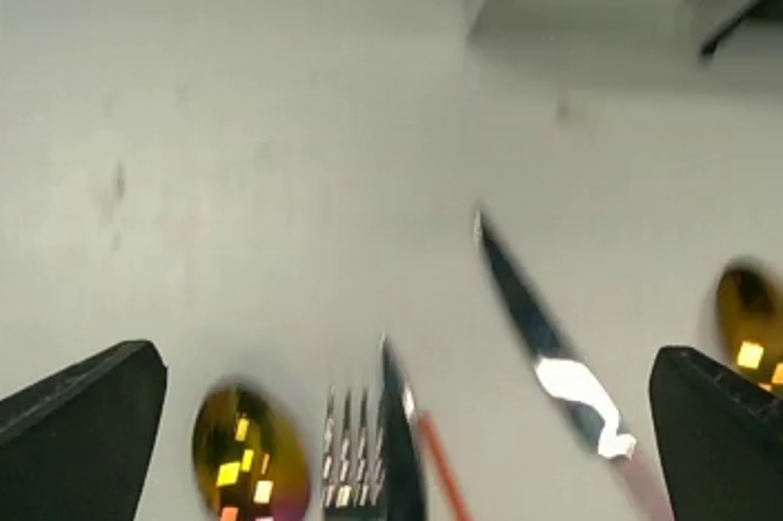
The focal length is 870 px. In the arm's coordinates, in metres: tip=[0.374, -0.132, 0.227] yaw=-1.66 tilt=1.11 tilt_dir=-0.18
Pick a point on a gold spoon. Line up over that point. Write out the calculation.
Gold spoon: at (252, 470)
Going straight down, the gripper lands at: (335, 415)
Offset right in the picture: about -0.031 m
Offset up in the picture: about -0.022 m
Picture right, in the arm's axes = (cos(yaw), sin(yaw)) = (cos(-1.66), sin(-1.66)) = (-0.089, -0.996)
Picture up, in the arm's axes = (-sin(yaw), cos(yaw)) = (0.996, -0.089)
Move = offset right * picture right + offset up * picture up = -0.031 * (-0.089, -0.996) + (-0.022) * (0.996, -0.089) = (-0.019, 0.033) m
Goal = tip + move = (0.374, -0.132) + (-0.019, 0.033) = (0.355, -0.099) m
Distance to move = sqrt((-0.019)^2 + 0.033^2) = 0.038 m
Lined up before moving (within 0.02 m)? 0.038 >= 0.02, so no
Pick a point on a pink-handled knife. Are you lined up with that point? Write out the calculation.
Pink-handled knife: at (559, 366)
Going straight down, the gripper lands at: (335, 415)
Offset right in the picture: about 0.092 m
Offset up in the picture: about 0.020 m
Picture right, in the arm's axes = (cos(yaw), sin(yaw)) = (cos(-1.66), sin(-1.66)) = (-0.089, -0.996)
Picture up, in the arm's axes = (-sin(yaw), cos(yaw)) = (0.996, -0.089)
Move = offset right * picture right + offset up * picture up = 0.092 * (-0.089, -0.996) + 0.020 * (0.996, -0.089) = (0.012, -0.093) m
Goal = tip + move = (0.374, -0.132) + (0.012, -0.093) = (0.386, -0.225) m
Distance to move = sqrt(0.012^2 + (-0.093)^2) = 0.094 m
Lined up (within 0.02 m)? 0.094 >= 0.02, so no
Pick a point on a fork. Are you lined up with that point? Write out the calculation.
Fork: at (350, 493)
Going straight down, the gripper lands at: (335, 415)
Offset right in the picture: about 0.006 m
Offset up in the picture: about -0.031 m
Picture right, in the arm's axes = (cos(yaw), sin(yaw)) = (cos(-1.66), sin(-1.66)) = (-0.089, -0.996)
Picture up, in the arm's axes = (-sin(yaw), cos(yaw)) = (0.996, -0.089)
Move = offset right * picture right + offset up * picture up = 0.006 * (-0.089, -0.996) + (-0.031) * (0.996, -0.089) = (-0.031, -0.003) m
Goal = tip + move = (0.374, -0.132) + (-0.031, -0.003) = (0.343, -0.135) m
Distance to move = sqrt((-0.031)^2 + (-0.003)^2) = 0.031 m
Lined up (within 0.02 m)? 0.031 >= 0.02, so no
